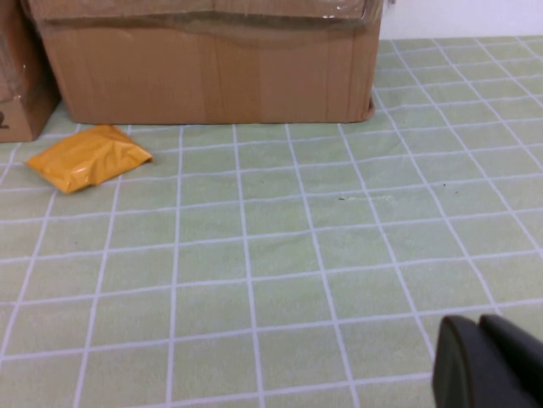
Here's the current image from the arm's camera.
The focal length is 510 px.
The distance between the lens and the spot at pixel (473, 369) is 9.1 cm.
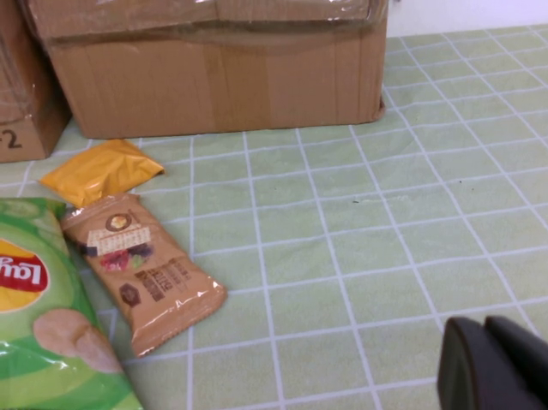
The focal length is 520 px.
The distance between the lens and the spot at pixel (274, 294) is 32.2 cm.
